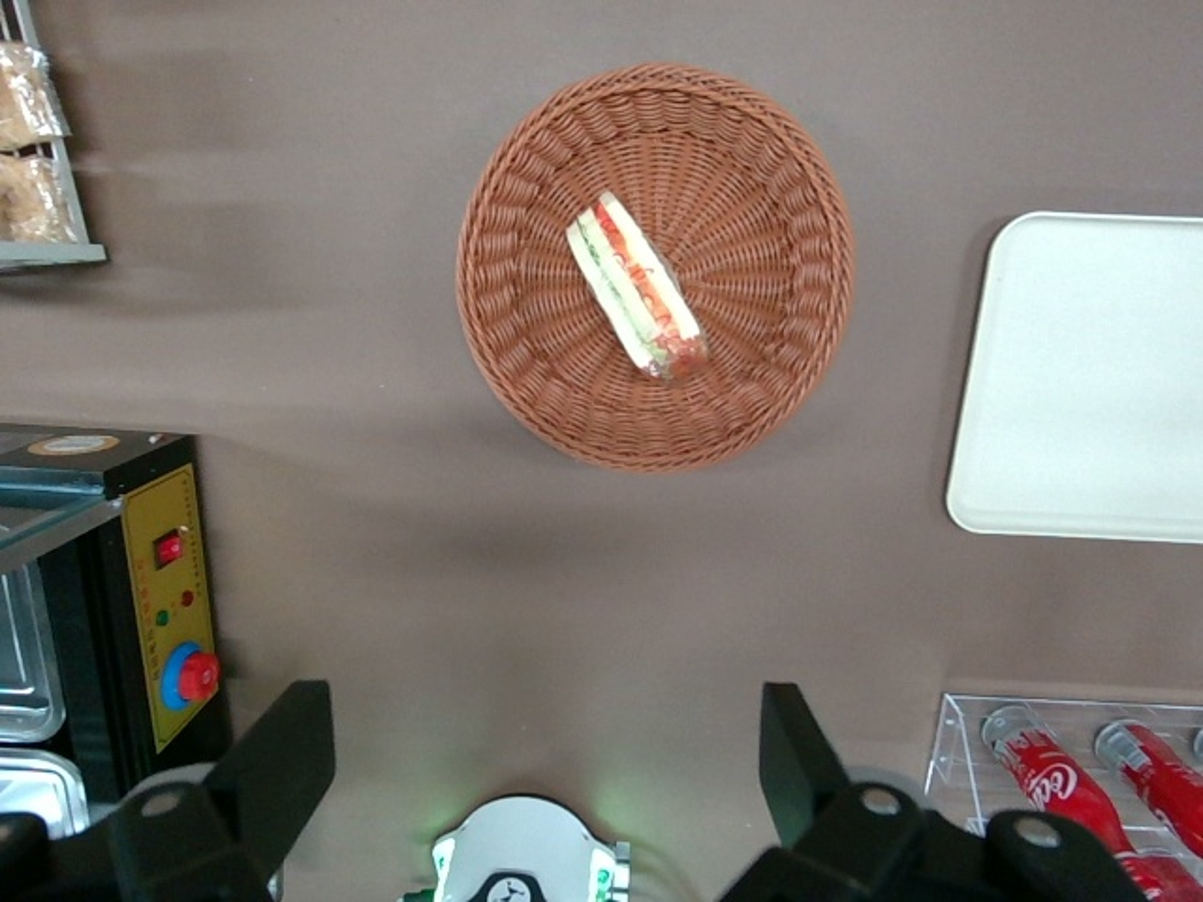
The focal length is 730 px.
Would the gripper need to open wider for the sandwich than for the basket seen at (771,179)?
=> no
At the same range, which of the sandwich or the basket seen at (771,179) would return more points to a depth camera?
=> the basket
